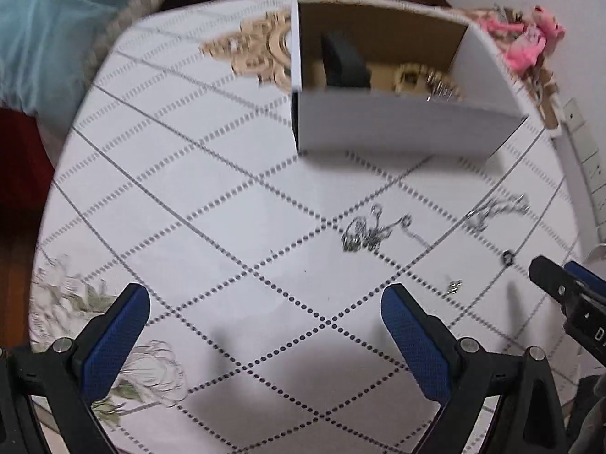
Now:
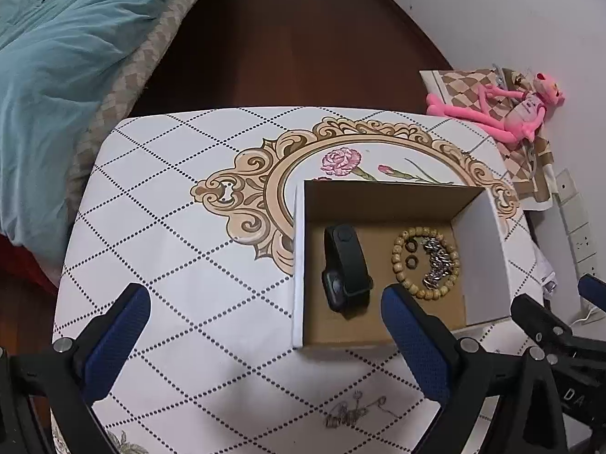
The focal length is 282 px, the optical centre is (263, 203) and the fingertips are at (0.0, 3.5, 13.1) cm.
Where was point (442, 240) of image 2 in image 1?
[443, 79]
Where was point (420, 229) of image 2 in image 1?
[419, 66]
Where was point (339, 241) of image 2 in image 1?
[334, 39]
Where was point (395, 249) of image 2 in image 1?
[395, 74]
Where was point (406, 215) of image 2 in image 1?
[405, 56]
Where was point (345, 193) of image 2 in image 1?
[340, 18]
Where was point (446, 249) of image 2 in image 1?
[448, 86]
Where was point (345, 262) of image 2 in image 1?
[343, 58]
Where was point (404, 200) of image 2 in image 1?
[401, 35]
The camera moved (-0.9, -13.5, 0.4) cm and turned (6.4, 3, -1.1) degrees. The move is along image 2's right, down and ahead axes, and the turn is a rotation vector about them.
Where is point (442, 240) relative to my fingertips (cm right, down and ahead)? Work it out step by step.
In image 1: (443, 79)
Lens distortion: too large to triangulate
Estimated depth ≈ 24.0 cm
Right of the camera ≈ 18.0 cm
Down from the camera ≈ 3.8 cm
Offset = (right, down, depth) - fingertips = (18.0, 3.8, 24.0) - (0.0, 3.5, 13.1) = (18.0, 0.3, 10.9) cm
Is that point where the fingertips would close? no
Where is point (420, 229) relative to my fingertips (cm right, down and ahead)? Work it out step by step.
In image 1: (419, 66)
Lens distortion: too large to triangulate
Estimated depth ≈ 24.5 cm
Right of the camera ≈ 15.4 cm
Down from the camera ≈ 2.6 cm
Offset = (right, down, depth) - fingertips = (15.4, 2.6, 24.5) - (0.0, 3.5, 13.1) = (15.4, -0.9, 11.4) cm
Is that point where the fingertips would close? no
